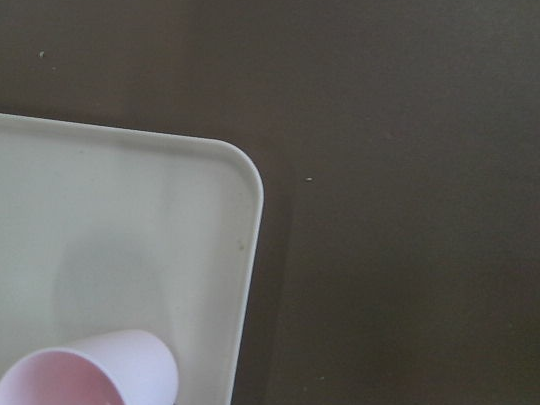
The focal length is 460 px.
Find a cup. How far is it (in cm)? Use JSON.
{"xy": [123, 369], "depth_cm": 21.6}
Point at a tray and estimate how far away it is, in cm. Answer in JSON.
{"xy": [52, 233], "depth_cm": 30.8}
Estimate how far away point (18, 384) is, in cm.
22.5
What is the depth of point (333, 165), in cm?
26.8
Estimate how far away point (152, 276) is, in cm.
28.7
